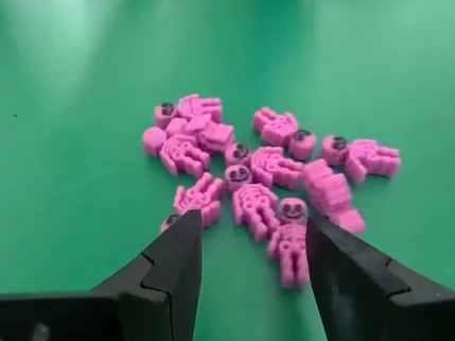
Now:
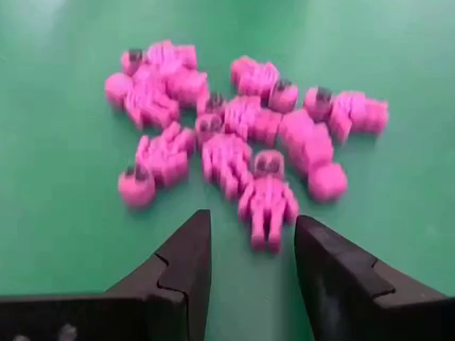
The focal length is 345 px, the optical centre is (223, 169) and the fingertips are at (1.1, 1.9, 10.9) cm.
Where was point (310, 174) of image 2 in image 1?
[330, 217]
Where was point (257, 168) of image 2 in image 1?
[282, 214]
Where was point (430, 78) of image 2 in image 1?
[436, 121]
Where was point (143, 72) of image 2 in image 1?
[175, 125]
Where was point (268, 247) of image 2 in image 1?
[296, 286]
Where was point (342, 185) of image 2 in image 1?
[360, 226]
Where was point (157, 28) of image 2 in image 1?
[183, 80]
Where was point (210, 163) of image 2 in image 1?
[240, 210]
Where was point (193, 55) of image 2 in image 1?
[219, 108]
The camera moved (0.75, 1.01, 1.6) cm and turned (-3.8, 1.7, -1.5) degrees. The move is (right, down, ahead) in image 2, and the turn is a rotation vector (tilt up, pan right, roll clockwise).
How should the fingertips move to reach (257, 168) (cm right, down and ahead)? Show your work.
Same point in image 1: (282, 214)
Lens distortion: small
Corrected for the turn = (282, 214) rotated by (3.8, -1.7, 1.5) degrees = (270, 192)
Disparity in y = 192 - 168 = 24 px
Pixels from centre = 192 - 169 = 23 px
Depth = (focal length * move down - pixels from centre * move ahead) / disparity = (345 * 1.01 - 23 * 1.6) / 24 = (348.45 - 36.8) / 24 = 311.65 / 24 = 13.0 cm
Right of the camera = (x - centre x) * depth / focal length = (257 - 223) * 13.0 / 345 = 1.3 cm
Down from the camera = (y - centre y) * depth / focal length = (168 - 169) * 13.0 / 345 = 0.0 cm
From the fingertips = (right, down, depth) - fingertips = (1.3, 0.0, 13.0) - (1.1, 1.9, 10.9) = (0.2, -1.9, 2.1) cm
Between the fingers? no
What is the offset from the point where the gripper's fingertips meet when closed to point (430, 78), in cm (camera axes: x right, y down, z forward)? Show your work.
Same point in image 1: (436, 121)
Lens distortion: small
Corrected for the turn = (436, 121) rotated by (3.8, -1.7, 1.5) degrees = (426, 104)
Disparity in y = 104 - 78 = 26 px
Pixels from centre = 104 - 169 = -65 px
Depth = (focal length * move down - pixels from centre * move ahead) / disparity = (345 * 1.01 - (-65) * 1.6) / 26 = (348.45 - (-104)) / 26 = 452.45 / 26 = 17.4 cm
Right of the camera = (x - centre x) * depth / focal length = (430 - 223) * 17.4 / 345 = 10.4 cm
Down from the camera = (y - centre y) * depth / focal length = (78 - 169) * 17.4 / 345 = -4.6 cm
From the fingertips = (right, down, depth) - fingertips = (10.4, -4.6, 17.4) - (1.1, 1.9, 10.9) = (9.3, -6.5, 6.5) cm
Between the fingers? no
